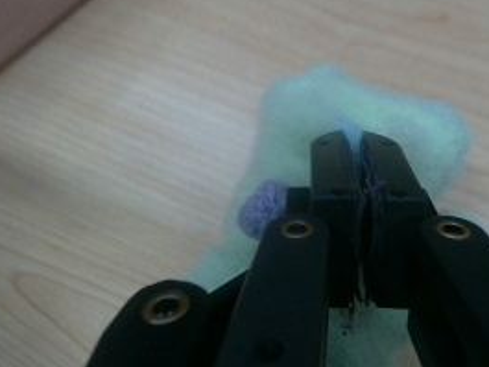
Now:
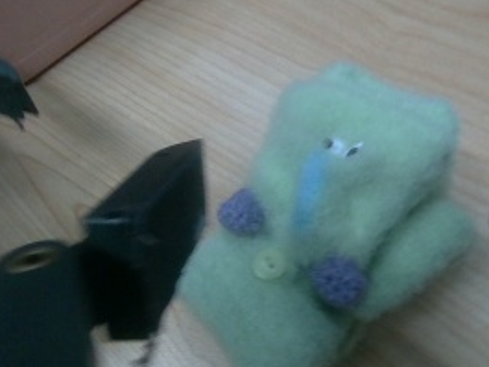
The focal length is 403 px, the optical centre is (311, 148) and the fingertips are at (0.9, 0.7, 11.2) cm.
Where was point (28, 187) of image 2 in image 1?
out of view
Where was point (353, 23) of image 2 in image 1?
[302, 34]
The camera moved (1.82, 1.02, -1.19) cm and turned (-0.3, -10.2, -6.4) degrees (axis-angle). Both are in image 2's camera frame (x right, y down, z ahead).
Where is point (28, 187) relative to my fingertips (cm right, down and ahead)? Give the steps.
Match in image 1: out of view, so can't triangulate
Depth by eye ≈ 19.4 cm
Right of the camera ≈ -13.8 cm
Down from the camera ≈ 1.9 cm
Offset = (right, down, depth) - fingertips = (-13.8, 1.9, 19.4) - (0.9, 0.7, 11.2) = (-14.7, 1.2, 8.2) cm
If I closed now, would that point be between the fingertips? no
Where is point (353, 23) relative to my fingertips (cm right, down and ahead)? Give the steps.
Match in image 1: (302, 34)
Lens distortion: small
Corrected for the turn = (302, 34) rotated by (0.3, 10.2, 6.4) degrees = (387, 34)
Parallax in x = 387 - 353 = 34 px
Pixels from centre = 387 - 311 = 76 px
Depth = (focal length × move right - pixels from centre × move ahead) / parallax = (403 × 1.82 - 76 × (-1.19)) / 34 = (733.46 - (-90.44)) / 34 = 823.9 / 34 = 24.2 cm
Right of the camera = (x - centre x) × depth / focal length = (353 - 311) × 24.2 / 403 = 2.5 cm
Down from the camera = (y - centre y) × depth / focal length = (23 - 148) × 24.2 / 403 = -7.5 cm
Offset = (right, down, depth) - fingertips = (2.5, -7.5, 24.2) - (0.9, 0.7, 11.2) = (1.6, -8.2, 13.0) cm
If I closed now, would that point be between the fingertips? no
